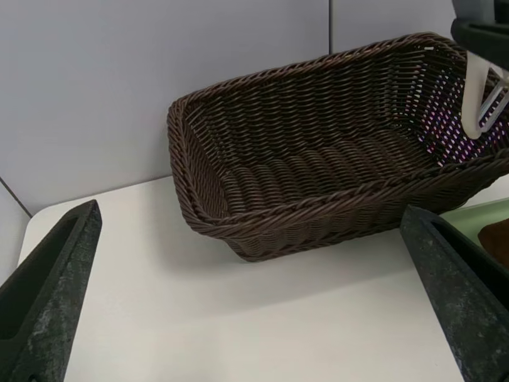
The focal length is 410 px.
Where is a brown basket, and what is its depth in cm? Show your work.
Location: (321, 142)
Endpoints: (336, 54), (380, 231)
Apparent span = sqrt((380 - 336)**2 + (231 - 54)**2) = 182 px
Actual span ~ 19.0 cm
Depth = focal length * actual span / apparent span = 410 * 19.0 / 182 = 42.8 cm
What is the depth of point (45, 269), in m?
0.091
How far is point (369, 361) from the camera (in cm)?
32.0
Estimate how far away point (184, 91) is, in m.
0.435
